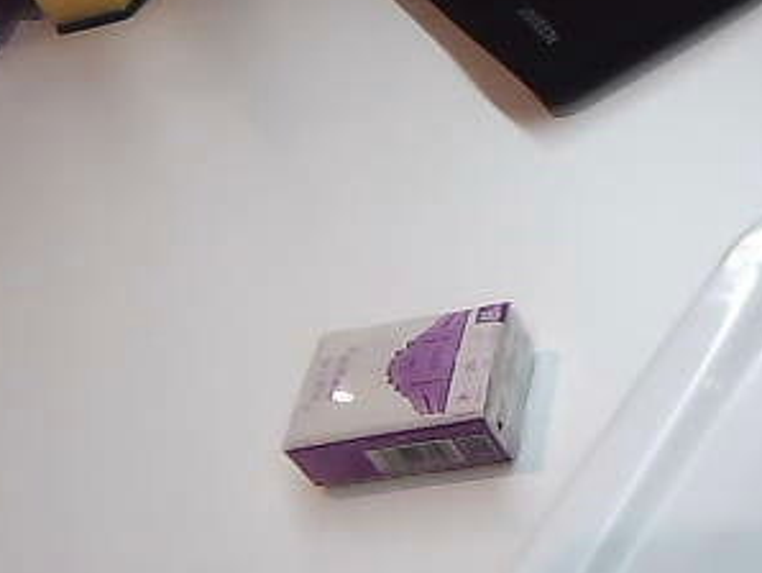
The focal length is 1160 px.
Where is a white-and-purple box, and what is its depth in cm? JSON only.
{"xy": [423, 395], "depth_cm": 37.7}
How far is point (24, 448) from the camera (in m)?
0.490
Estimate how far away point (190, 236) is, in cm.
56.6
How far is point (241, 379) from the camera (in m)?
0.469
